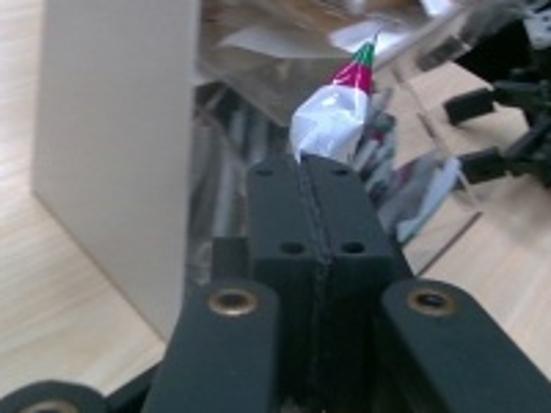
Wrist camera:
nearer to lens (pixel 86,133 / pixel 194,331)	pixel 194,331
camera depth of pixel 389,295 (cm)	7.6
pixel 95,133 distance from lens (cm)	25.5
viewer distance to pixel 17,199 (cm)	31.0
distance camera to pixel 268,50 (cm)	19.2
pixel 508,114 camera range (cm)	58.3
